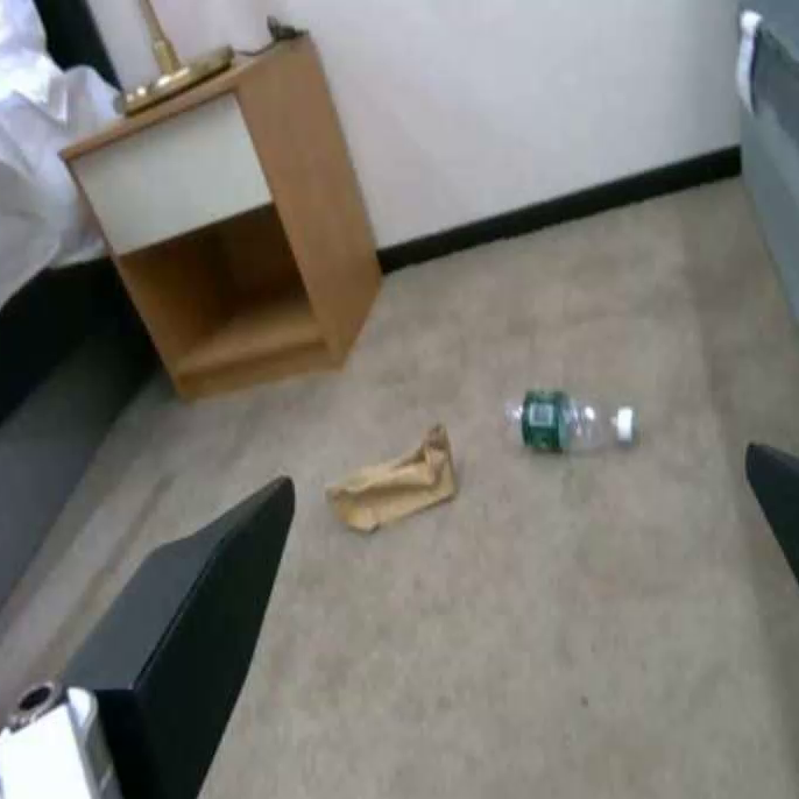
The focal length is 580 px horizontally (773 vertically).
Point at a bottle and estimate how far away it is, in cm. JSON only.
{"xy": [556, 423], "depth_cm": 76.2}
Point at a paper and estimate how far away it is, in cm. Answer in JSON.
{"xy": [384, 493], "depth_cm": 79.5}
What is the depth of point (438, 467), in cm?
78.2
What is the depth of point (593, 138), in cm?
119.5
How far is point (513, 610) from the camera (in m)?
0.640
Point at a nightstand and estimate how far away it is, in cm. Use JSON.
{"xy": [221, 193], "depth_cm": 100.8}
